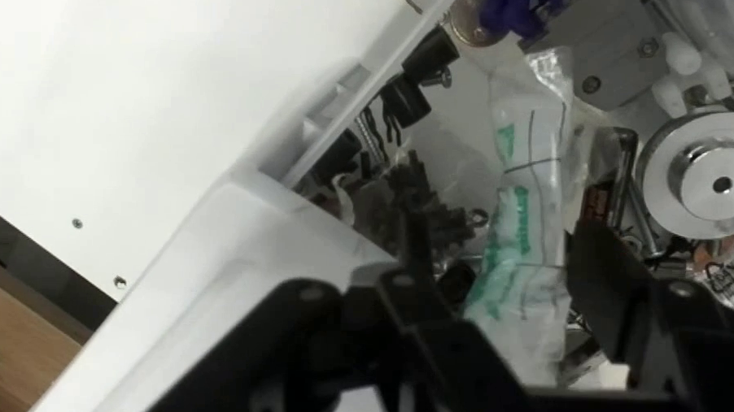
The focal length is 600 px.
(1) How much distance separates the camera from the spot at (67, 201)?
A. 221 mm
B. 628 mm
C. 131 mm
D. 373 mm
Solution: D.
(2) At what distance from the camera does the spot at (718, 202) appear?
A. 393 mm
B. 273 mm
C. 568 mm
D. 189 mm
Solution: D.
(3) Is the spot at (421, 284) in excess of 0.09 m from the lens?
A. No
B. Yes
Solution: B.
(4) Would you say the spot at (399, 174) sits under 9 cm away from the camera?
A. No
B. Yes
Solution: A.
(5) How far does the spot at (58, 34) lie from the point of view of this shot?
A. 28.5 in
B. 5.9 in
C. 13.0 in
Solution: C.
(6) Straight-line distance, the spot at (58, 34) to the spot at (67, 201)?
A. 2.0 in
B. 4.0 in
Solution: B.
